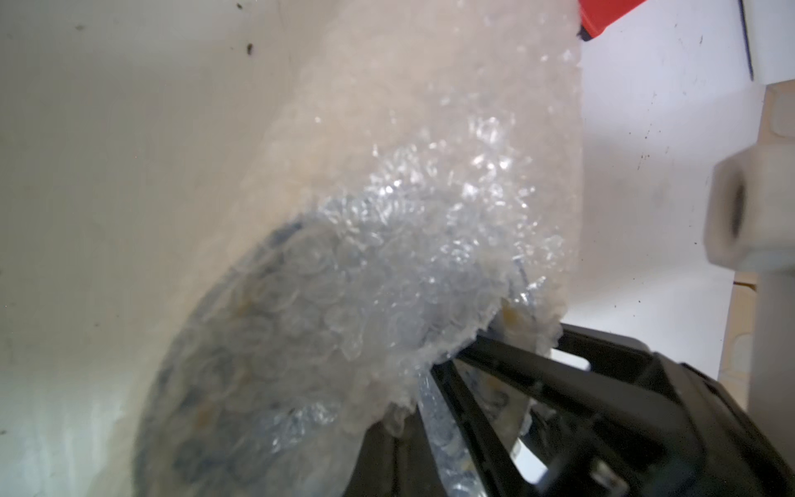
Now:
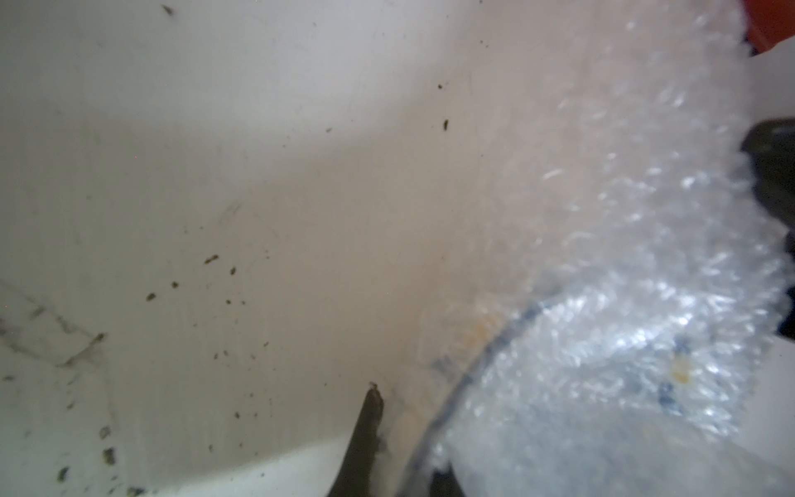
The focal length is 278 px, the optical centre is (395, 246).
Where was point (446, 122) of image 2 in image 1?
[250, 46]
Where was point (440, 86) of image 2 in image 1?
[240, 5]
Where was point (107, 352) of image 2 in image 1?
out of view
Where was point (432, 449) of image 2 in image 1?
moved
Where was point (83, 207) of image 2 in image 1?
out of view
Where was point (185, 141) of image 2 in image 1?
out of view
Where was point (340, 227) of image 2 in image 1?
[102, 144]
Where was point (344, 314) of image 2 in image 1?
[117, 246]
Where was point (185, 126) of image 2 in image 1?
out of view
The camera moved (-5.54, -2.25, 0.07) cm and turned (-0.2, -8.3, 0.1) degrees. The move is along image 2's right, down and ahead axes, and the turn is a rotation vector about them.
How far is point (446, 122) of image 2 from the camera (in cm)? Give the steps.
Match in image 1: (250, 46)
Lens distortion: small, but non-square pixels can throw off triangulation
Depth by eye ~ 10.1 cm
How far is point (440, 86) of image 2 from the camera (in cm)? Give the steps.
Match in image 1: (240, 5)
Lens distortion: small, but non-square pixels can throw off triangulation
Depth by eye ~ 9.8 cm
